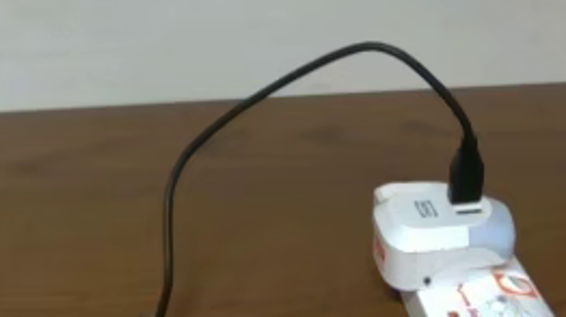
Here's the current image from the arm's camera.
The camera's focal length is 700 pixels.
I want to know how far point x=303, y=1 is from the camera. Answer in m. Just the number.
0.586
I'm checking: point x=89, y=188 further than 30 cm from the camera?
Yes
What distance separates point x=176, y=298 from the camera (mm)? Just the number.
382
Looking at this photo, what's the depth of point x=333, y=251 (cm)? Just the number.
41.5
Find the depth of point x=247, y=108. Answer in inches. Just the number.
23.4
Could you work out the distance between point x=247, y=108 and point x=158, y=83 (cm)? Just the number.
8.1
